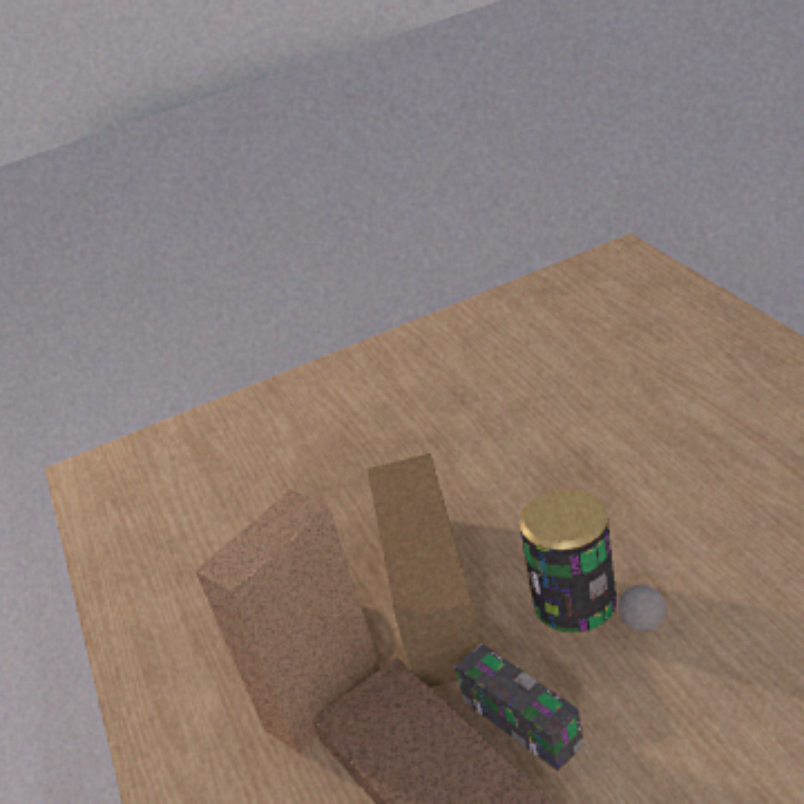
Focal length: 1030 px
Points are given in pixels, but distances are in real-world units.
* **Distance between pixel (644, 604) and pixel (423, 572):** 187 mm
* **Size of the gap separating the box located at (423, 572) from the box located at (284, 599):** 28 mm
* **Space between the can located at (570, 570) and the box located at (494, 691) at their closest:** 72 mm
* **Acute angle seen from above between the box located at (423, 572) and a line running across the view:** 81 deg
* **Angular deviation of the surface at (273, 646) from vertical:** 0 deg
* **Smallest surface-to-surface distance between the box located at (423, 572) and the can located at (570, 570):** 55 mm
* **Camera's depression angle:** 35 deg
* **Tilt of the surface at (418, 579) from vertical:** 90 deg
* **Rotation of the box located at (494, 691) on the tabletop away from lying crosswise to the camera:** 48 deg
